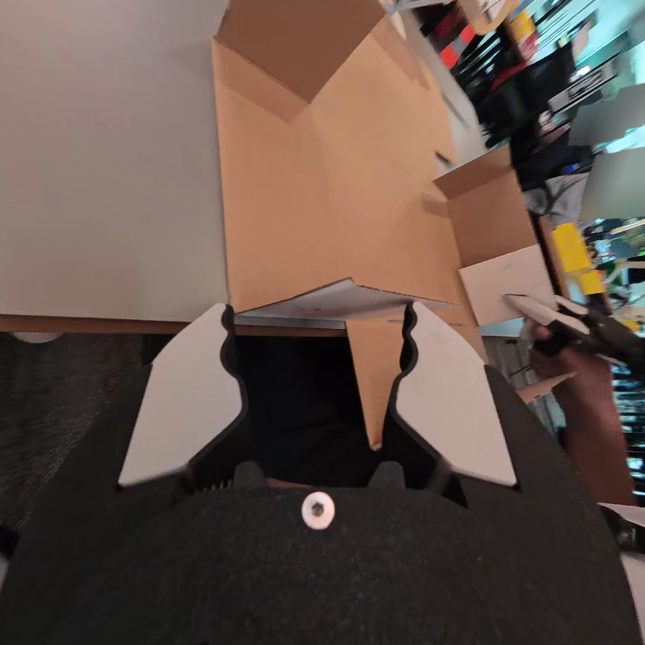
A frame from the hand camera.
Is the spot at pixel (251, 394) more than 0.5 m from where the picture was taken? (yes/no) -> No.
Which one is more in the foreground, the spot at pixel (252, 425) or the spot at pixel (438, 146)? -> The spot at pixel (252, 425) is nearer the lens.
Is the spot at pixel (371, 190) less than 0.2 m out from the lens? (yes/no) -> No.
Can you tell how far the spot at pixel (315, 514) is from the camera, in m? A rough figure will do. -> It's about 0.05 m away.
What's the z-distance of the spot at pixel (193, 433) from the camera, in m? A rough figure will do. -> The camera is 0.07 m from the spot at pixel (193, 433).
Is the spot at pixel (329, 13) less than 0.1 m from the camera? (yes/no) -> No.
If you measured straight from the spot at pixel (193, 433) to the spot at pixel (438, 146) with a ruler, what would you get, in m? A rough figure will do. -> That's roughly 0.64 m.
